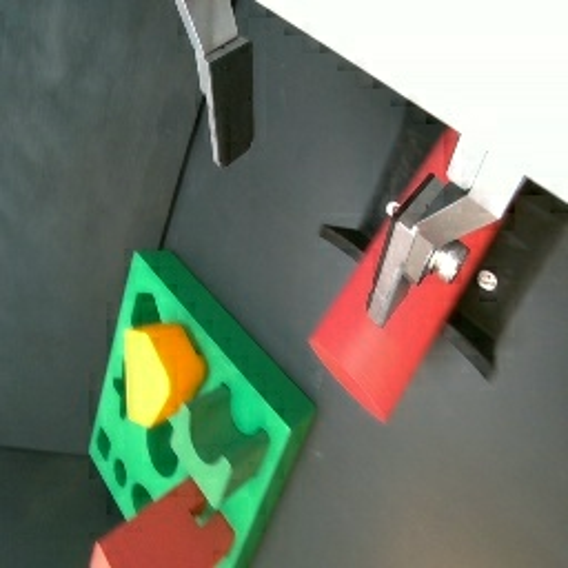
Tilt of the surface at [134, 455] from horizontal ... 1 deg
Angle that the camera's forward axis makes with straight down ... 32 deg
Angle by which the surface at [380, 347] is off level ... 38 deg
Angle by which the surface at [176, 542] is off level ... 89 deg
